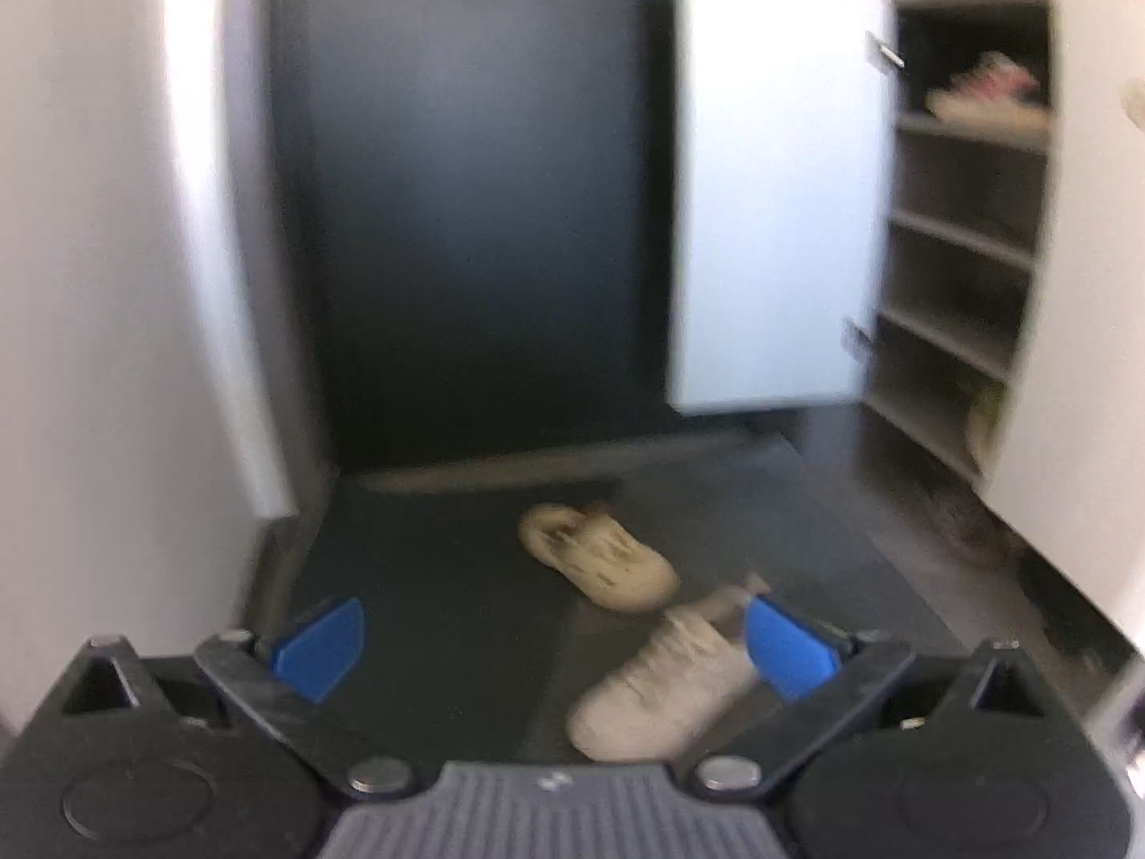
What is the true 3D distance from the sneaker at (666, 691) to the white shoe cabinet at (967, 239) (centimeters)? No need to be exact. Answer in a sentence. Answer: I'd say 77 cm.
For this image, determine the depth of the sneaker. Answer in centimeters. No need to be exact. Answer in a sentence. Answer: It's about 63 cm away.
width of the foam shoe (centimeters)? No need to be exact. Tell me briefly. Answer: About 11 cm, judging by the image.
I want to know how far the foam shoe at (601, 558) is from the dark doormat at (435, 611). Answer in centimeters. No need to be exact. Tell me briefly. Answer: Somewhere around 25 cm.
